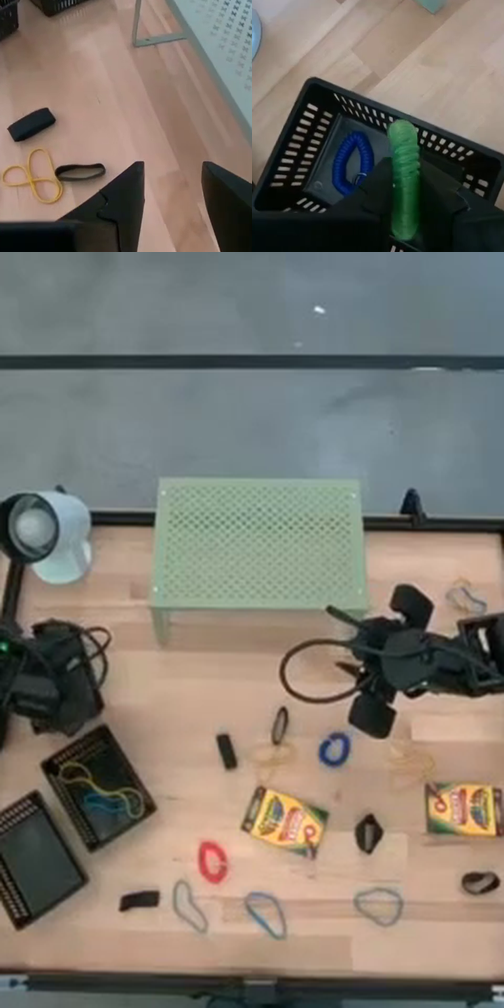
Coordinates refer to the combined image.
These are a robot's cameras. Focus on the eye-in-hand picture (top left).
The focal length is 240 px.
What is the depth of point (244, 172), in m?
0.338
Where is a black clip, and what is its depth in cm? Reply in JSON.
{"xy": [32, 124], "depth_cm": 30.0}
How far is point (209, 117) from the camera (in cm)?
36.9
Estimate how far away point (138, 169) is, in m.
0.093
